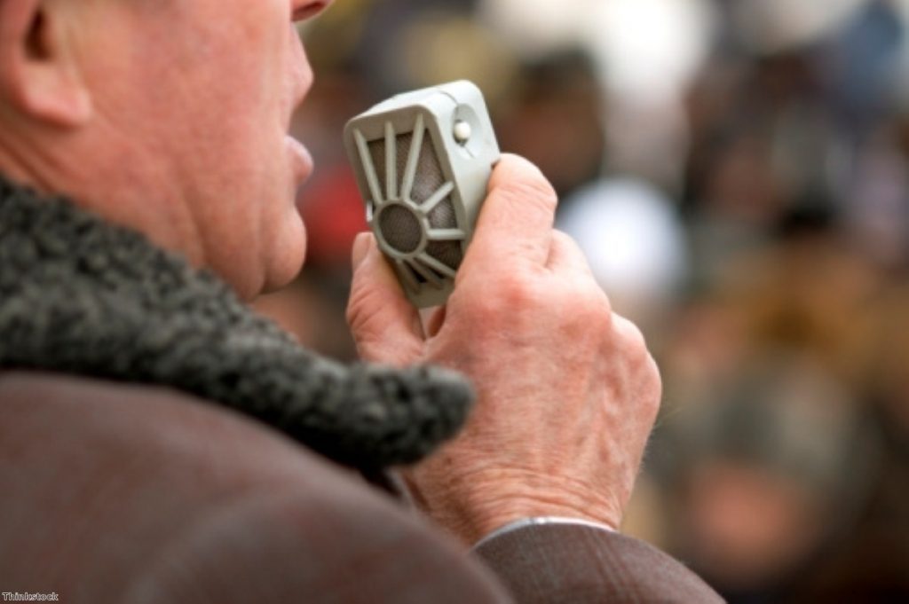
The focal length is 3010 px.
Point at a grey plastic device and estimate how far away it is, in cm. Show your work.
Pixel: (424, 181)
Opposite edges: (421, 306), (426, 88)
Size in the image = √((426 - 421)² + (306 - 88)²) = 218 px
Real size ≈ 7.1 cm
Distance from the camera = focal length × real size / size in the image = 3010 × 7.1 / 218 = 98.0 cm
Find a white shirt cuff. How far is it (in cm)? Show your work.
Pixel: (541, 523)
Opposite edges: (474, 545), (613, 529)
Size in the image = √((613 - 474)² + (545 - 529)²) = 140 px
Real size ≈ 4.4 cm
Distance from the camera = focal length × real size / size in the image = 3010 × 4.4 / 140 = 94.6 cm
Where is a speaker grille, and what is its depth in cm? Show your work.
Pixel: (413, 203)
Opposite edges: (387, 121), (440, 287)
Size in the image = √((440 - 387)² + (287 - 121)²) = 174 px
Real size ≈ 5.7 cm
Distance from the camera = focal length × real size / size in the image = 3010 × 5.7 / 174 = 98.6 cm
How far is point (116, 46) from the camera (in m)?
0.842
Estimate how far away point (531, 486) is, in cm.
95.1
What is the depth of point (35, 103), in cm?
83.2
